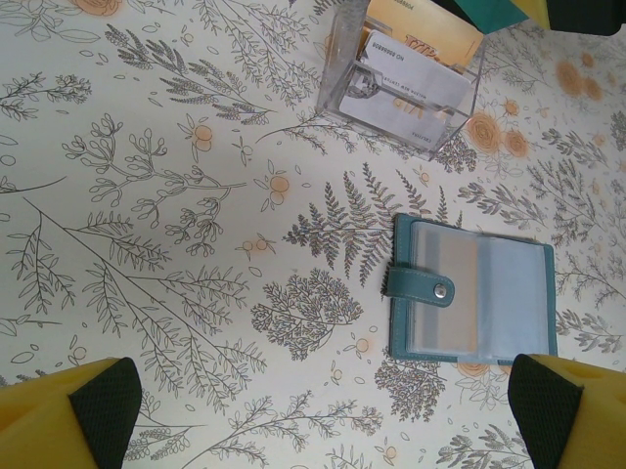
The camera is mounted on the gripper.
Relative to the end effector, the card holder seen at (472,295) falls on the right.
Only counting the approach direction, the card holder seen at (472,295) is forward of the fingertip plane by seventeen centimetres.
